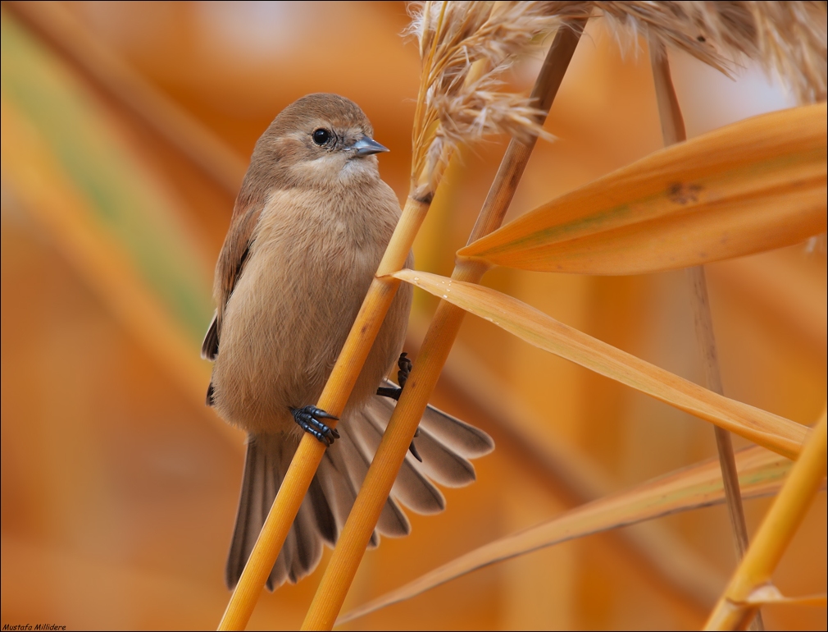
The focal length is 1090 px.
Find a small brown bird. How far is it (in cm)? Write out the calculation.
Location: (305, 332)
Edge pixels: (298, 100), (318, 561)
Apparent span = sqrt((318 - 298)**2 + (561 - 100)**2) = 461 px
Real span ~ 11.6 cm
Depth = focal length * real span / apparent span = 1090 * 11.6 / 461 = 27.4 cm
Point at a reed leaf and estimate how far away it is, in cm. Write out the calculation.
Location: (605, 516)
Edge pixels: (337, 622), (784, 460)
Apparent span = sqrt((784 - 337)**2 + (622 - 460)**2) = 475 px
Real span ~ 10.1 cm
Depth = focal length * real span / apparent span = 1090 * 10.1 / 475 = 23.2 cm
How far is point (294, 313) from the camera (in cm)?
26.3
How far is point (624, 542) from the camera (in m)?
0.36
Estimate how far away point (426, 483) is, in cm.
27.1
